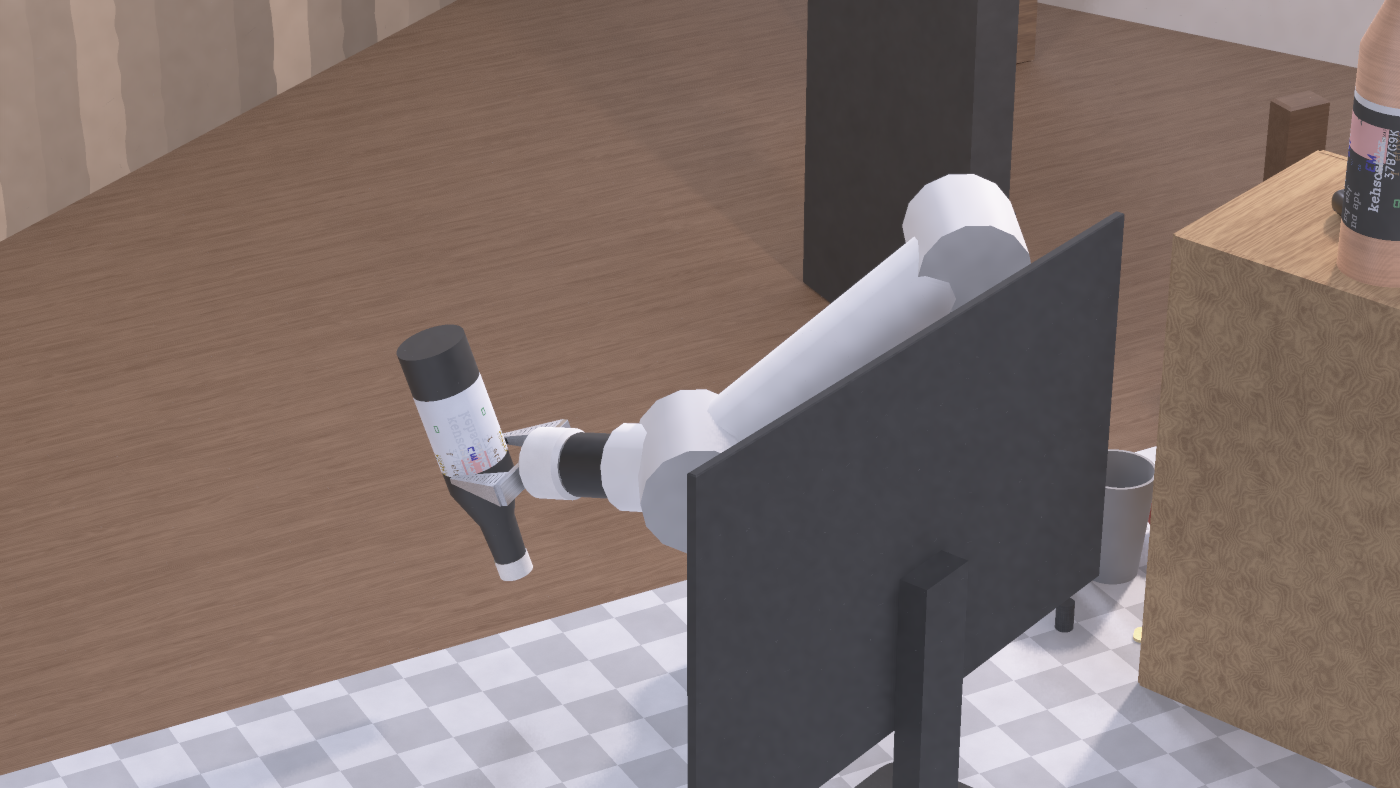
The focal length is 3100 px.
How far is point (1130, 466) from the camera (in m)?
2.865
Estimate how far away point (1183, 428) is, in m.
2.576
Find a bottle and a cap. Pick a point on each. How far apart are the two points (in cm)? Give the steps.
Bottle: pixel (464, 434), depth ≈ 260.6 cm
Cap: pixel (1065, 616), depth ≈ 278.1 cm
Difference in the image plane ≈ 55.1 cm
Depth difference = 278.1 − 260.6 = 17.5 cm
Straight-line distance = √(difference in the image plane² + depth difference²) = √(55.1² + 17.5²) = 57.8 cm
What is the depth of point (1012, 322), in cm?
235.6
